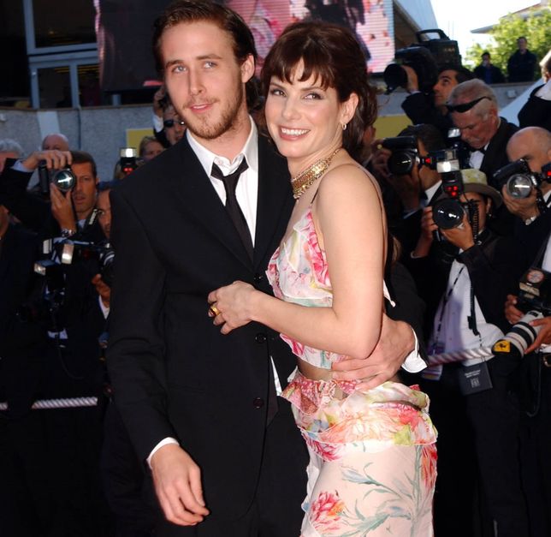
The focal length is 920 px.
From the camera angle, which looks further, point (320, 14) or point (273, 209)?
point (320, 14)

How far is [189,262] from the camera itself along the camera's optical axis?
2650 millimetres

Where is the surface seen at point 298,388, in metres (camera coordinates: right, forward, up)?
(0.06, 2.61, -0.34)

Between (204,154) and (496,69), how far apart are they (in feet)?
41.2

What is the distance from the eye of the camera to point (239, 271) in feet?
8.70

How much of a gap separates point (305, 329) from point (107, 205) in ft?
11.2

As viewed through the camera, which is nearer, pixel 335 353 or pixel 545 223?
pixel 335 353

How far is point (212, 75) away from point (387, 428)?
1238 millimetres

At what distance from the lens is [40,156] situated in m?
5.57

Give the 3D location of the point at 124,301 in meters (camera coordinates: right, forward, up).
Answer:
(-0.44, 2.65, -0.10)

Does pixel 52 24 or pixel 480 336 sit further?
pixel 52 24

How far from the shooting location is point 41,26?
66.6 feet

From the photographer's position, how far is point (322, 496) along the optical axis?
2.39 meters

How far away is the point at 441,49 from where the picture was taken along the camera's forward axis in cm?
709

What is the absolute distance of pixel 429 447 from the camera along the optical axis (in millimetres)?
2473

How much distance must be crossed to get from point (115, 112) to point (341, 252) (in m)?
13.1

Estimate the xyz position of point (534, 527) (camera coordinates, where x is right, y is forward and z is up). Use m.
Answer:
(1.31, 4.64, -1.31)

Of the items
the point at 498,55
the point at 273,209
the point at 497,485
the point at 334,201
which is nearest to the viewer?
the point at 334,201

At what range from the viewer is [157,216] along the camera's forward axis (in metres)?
2.70

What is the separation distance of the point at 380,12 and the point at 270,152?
517 inches

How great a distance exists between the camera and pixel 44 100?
64.2 feet

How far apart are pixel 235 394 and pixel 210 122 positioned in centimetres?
85

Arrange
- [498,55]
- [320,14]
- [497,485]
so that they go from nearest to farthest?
[497,485] → [320,14] → [498,55]
